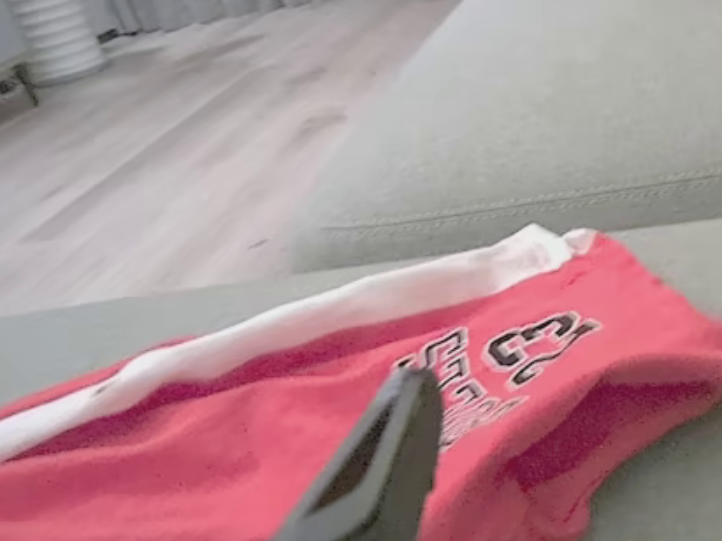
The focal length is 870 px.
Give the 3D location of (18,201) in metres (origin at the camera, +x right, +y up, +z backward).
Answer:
(-0.754, 0.152, -2.263)

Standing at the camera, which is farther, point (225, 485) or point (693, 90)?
point (693, 90)

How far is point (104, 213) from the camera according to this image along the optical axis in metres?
1.99

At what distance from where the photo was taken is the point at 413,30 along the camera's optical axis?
2.91m

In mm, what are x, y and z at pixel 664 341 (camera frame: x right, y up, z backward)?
(83, -20, -231)

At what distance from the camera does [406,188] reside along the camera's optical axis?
0.62m

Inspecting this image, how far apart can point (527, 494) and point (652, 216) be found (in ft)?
1.19

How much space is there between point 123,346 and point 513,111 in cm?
34.4

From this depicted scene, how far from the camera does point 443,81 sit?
2.524 feet

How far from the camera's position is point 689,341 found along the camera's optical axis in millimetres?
231

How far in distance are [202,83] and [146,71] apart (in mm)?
475

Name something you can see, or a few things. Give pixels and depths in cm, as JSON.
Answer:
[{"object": "garment", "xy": [144, 501], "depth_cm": 26.8}]

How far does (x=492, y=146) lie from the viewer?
0.61m

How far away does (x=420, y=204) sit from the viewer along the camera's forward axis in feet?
1.97

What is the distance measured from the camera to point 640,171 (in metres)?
0.54

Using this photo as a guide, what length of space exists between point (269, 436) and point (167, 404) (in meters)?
0.05

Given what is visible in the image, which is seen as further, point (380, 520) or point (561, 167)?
point (561, 167)

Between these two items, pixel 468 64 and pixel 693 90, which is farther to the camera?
pixel 468 64
